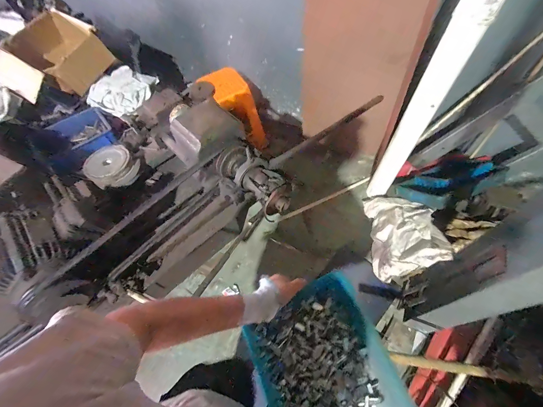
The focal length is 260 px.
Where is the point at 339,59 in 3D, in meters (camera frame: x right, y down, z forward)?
(0.462, -0.973, 1.735)

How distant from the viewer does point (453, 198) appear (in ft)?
4.681

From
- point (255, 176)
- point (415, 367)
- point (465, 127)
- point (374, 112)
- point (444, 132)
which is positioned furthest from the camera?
point (374, 112)

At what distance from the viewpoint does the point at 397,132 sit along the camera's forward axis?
48.48 inches

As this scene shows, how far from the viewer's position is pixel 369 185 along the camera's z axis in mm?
1632

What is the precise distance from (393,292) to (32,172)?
63.34 inches

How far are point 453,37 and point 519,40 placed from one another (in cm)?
55.0

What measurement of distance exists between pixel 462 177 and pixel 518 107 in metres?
0.401

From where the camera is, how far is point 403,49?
1.574 meters

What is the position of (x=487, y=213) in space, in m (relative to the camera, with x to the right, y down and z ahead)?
(1.108, 0.052, 1.316)

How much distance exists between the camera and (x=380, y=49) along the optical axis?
63.97 inches

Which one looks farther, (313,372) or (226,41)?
(226,41)

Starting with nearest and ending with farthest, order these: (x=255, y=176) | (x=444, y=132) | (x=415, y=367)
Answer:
(x=255, y=176) < (x=415, y=367) < (x=444, y=132)

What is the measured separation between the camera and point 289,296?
0.455 m

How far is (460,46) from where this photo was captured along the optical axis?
865mm

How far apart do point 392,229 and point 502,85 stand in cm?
81.7

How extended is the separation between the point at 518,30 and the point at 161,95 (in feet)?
4.981

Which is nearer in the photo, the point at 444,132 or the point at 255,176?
the point at 255,176

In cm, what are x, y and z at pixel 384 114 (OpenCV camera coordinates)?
(74.7, -58.6, 169.7)

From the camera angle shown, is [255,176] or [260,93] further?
[260,93]

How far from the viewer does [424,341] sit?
1204 millimetres

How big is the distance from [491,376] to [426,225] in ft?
2.057

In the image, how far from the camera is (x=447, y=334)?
1.179 m
